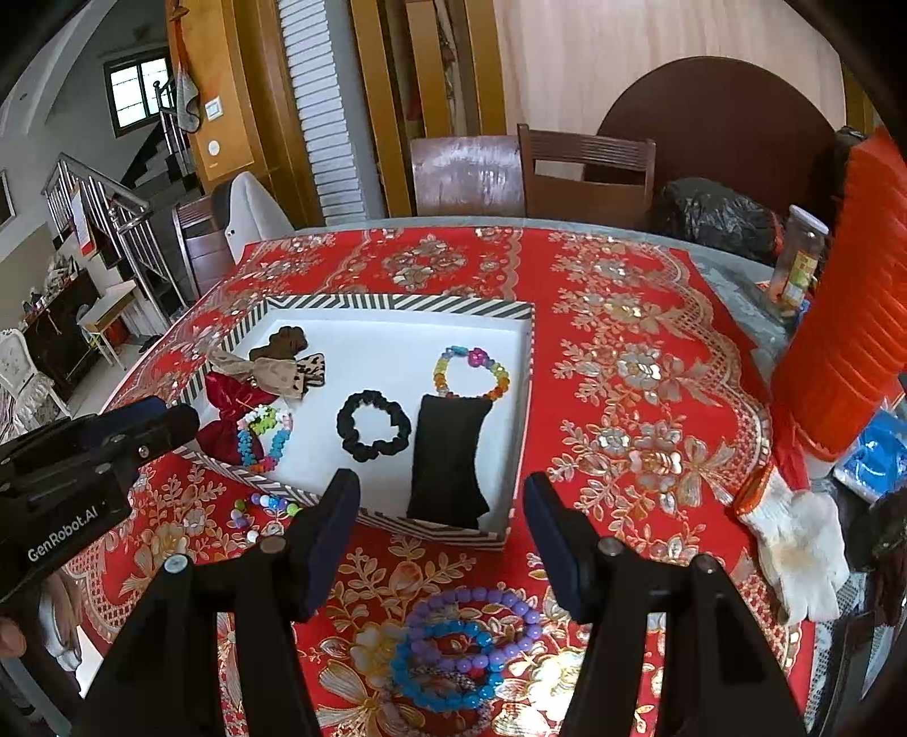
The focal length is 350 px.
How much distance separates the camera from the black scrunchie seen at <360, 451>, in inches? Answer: roughly 10.2 inches
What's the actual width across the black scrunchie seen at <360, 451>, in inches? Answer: roughly 2.2 inches
